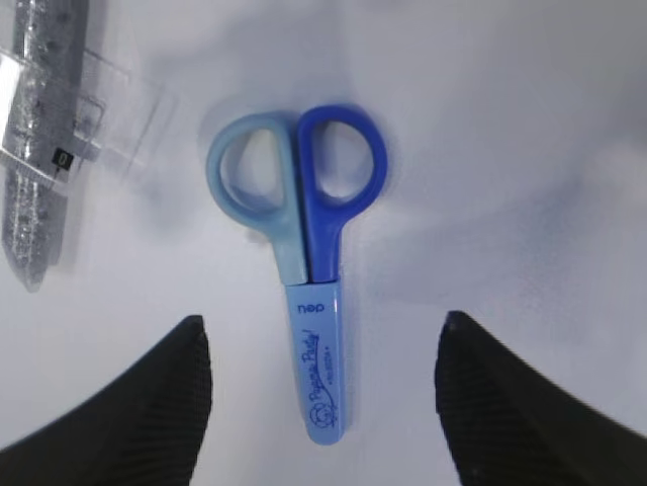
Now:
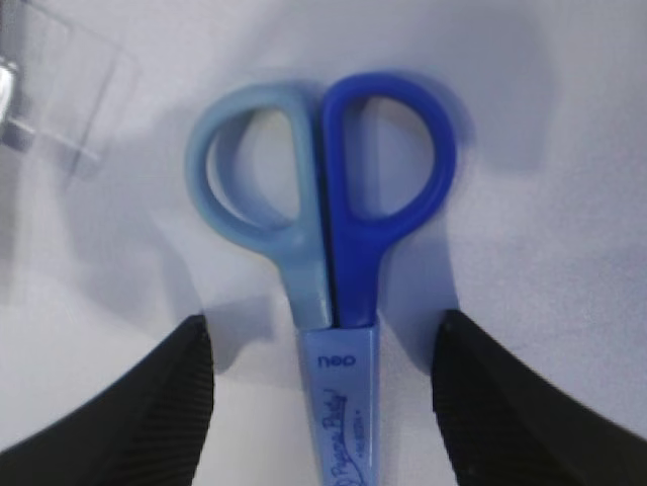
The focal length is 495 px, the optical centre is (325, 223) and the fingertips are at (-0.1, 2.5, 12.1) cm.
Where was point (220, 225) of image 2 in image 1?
[230, 210]
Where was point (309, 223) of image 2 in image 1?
[290, 208]
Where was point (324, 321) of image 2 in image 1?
[302, 278]
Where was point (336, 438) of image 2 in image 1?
[312, 369]
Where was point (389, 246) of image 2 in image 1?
[346, 223]
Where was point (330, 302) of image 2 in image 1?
[305, 264]
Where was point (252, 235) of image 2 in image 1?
[251, 217]
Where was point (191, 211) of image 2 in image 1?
[210, 199]
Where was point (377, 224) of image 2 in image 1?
[337, 207]
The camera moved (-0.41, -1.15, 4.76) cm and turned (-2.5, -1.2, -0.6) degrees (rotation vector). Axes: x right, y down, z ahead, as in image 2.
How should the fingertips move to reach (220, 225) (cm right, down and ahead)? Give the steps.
In image 1: (230, 210)
Lens distortion: small
Without the rotation = (230, 210) rotated by (2.5, 1.2, 0.6) degrees = (241, 187)
Shift in y = 187 − 225 = -38 px
Pixels from centre = 187 − 223 = -36 px
Depth = (focal length × move down − pixels from centre × move ahead) ÷ shift = (495 × (-1.15) − (-36) × 4.76) ÷ (-38) = (-569.25 − (-171.36)) ÷ (-38) = -397.89 ÷ (-38) = 10.5 cm
Right of the camera = (x − centre x) × depth ÷ focal length = (220 − 325) × 10.5 ÷ 495 = -2.2 cm
Down from the camera = (y − centre y) × depth ÷ focal length = (225 − 223) × 10.5 ÷ 495 = 0.0 cm
From the fingertips = (right, down, depth) − fingertips = (-2.2, 0.0, 10.5) − (-0.1, 2.5, 12.1) = (-2.1, -2.5, -1.6) cm
If I closed now, would that point be between the fingertips? no
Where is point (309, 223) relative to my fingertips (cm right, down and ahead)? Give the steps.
In image 1: (290, 208)
Lens distortion: small
Without the rotation = (290, 208) rotated by (2.5, 1.2, 0.6) degrees = (301, 186)
Shift in y = 186 − 223 = -37 px
Pixels from centre = 186 − 223 = -37 px
Depth = (focal length × move down − pixels from centre × move ahead) ÷ shift = (495 × (-1.15) − (-37) × 4.76) ÷ (-37) = (-569.25 − (-176.12)) ÷ (-37) = -393.13 ÷ (-37) = 10.6 cm
Right of the camera = (x − centre x) × depth ÷ focal length = (309 − 325) × 10.6 ÷ 495 = -0.3 cm
Down from the camera = (y − centre y) × depth ÷ focal length = (223 − 223) × 10.6 ÷ 495 = 0.0 cm
From the fingertips = (right, down, depth) − fingertips = (-0.3, 0.0, 10.6) − (-0.1, 2.5, 12.1) = (-0.2, -2.5, -1.5) cm
If I closed now, would that point be between the fingertips? no
